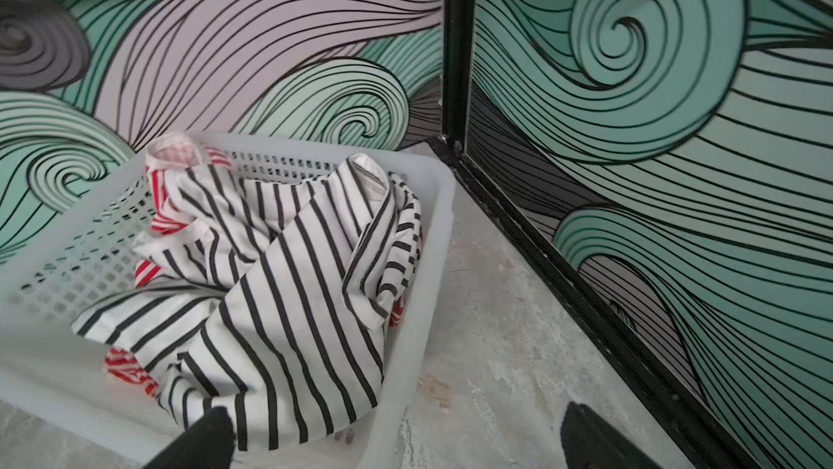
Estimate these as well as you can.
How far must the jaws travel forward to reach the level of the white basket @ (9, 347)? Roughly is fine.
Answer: About 0.11 m along the axis.
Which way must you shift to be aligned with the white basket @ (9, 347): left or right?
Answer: Looks like left.
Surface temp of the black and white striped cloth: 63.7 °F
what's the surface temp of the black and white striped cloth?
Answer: 63.7 °F
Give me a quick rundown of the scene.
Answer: A white plastic basket with striped cloth in it sits on a mottled grey surface. Behind it and to the right are panels with a swirling wave pattern in green, pale pinkish grey and dark grey, with black trim where they meet. Two dark gripper tips show at the bottom edge.
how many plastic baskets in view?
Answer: Just one
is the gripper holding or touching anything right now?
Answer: No, the dark tips at the bottom look open with nothing between them.
